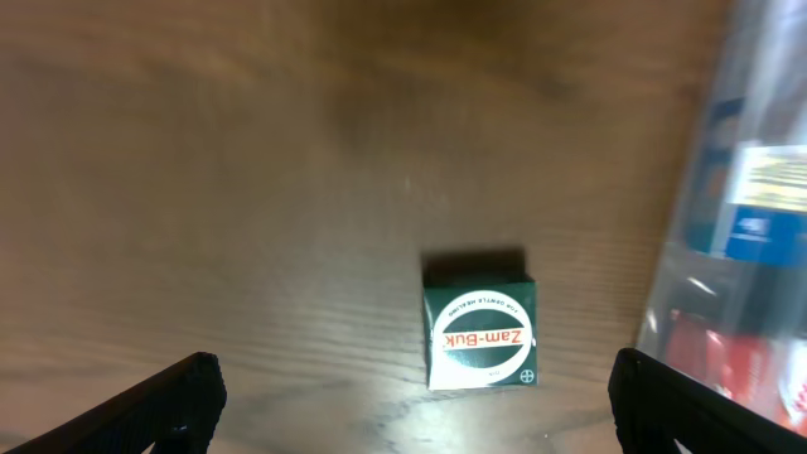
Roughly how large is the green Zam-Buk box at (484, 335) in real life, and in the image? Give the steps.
Actual span ≈ 6.1 cm
Edge pixels: (426, 338), (535, 333)
Span in the image = √((535 - 426)² + (338 - 333)²) = 109 px
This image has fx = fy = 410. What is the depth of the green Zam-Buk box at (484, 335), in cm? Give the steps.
Depth = focal length · actual span / span in the image = 410 · 6.1 / 109 = 22.9 cm
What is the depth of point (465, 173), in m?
0.236
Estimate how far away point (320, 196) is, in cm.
23.7
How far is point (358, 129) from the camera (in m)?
0.231
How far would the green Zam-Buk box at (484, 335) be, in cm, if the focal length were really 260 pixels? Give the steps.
Depth = focal length · actual span / span in the image = 260 · 6.1 / 109 = 14.6 cm
